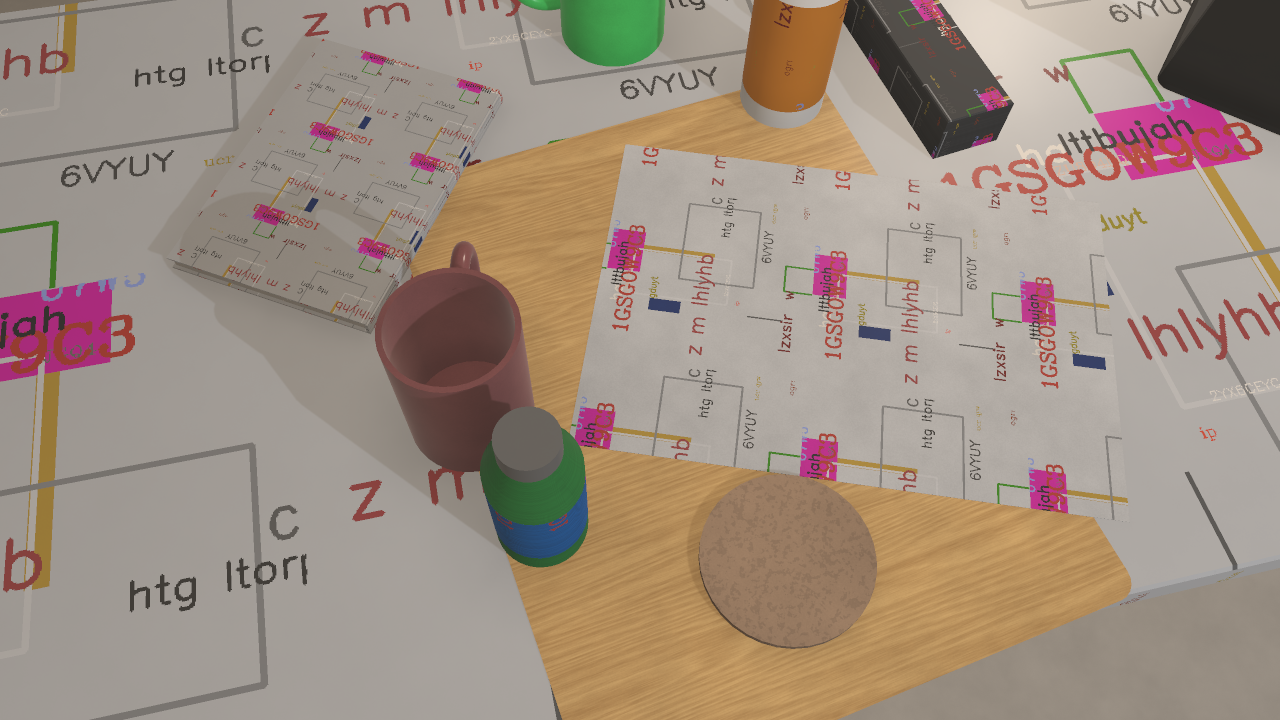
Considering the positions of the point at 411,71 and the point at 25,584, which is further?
the point at 411,71

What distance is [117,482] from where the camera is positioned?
20.95 inches

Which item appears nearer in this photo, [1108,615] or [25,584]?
[25,584]

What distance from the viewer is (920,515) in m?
0.53

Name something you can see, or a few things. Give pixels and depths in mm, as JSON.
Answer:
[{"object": "coaster", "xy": [787, 561], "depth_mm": 515}, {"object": "book", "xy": [339, 185], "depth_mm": 616}]

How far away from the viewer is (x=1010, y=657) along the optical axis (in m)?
1.12

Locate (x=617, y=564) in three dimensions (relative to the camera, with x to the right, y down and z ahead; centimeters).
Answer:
(-1.1, 10.3, 51.6)

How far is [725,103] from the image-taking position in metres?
0.67

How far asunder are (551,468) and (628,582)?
105mm

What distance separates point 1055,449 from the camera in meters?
0.55

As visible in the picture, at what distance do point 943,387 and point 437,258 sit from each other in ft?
0.98

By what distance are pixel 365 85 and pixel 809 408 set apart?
34.9 centimetres

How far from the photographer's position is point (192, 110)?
0.66 m

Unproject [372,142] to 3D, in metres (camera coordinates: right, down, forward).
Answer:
(-0.165, -0.134, 0.632)

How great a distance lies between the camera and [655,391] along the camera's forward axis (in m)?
0.56

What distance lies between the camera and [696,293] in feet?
1.95

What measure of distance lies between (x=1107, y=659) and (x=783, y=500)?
2.556 ft

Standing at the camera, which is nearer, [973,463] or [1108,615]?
[973,463]
